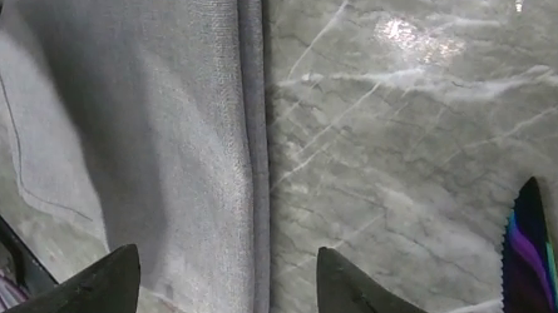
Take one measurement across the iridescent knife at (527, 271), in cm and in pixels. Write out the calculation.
Real span ≈ 1.5 cm
Opposite edges: (502, 276), (555, 267)
Span in the image = √((555 - 502)² + (276 - 267)²) = 54 px
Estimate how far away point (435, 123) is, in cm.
14.9
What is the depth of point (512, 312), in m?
0.16
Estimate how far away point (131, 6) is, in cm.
22.2
